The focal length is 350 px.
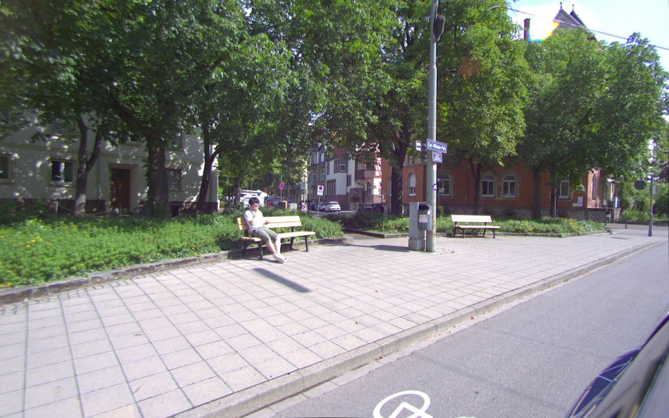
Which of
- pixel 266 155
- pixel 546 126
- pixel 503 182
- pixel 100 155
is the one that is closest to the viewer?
pixel 546 126

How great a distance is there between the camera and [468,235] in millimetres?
13763

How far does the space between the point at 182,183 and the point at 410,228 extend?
72.2 ft

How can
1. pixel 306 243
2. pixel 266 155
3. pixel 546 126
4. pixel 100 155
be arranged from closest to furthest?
pixel 306 243, pixel 546 126, pixel 100 155, pixel 266 155

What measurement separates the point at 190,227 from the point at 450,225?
10.2 meters

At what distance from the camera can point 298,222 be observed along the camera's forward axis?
399 inches

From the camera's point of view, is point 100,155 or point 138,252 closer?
point 138,252

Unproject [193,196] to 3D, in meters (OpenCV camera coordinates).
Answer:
(-10.78, -0.61, 27.40)

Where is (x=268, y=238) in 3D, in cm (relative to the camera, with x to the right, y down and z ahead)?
(-127, 66, 716)

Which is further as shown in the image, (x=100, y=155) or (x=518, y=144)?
(x=100, y=155)

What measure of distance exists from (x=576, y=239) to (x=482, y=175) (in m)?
21.6

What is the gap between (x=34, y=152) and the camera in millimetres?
20341

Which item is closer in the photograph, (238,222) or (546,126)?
(238,222)

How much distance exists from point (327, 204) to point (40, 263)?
4814 centimetres

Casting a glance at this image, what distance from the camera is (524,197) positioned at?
112 ft

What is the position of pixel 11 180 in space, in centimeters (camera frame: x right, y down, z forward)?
(-1800, -134, 1954)

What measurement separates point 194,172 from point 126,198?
5.07 m

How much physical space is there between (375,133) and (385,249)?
8.53 meters

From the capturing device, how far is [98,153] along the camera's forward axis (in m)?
22.8

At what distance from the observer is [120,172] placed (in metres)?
24.6

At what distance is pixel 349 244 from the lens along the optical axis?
998 centimetres

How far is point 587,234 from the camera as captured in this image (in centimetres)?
1723

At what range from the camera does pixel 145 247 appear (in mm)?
6062
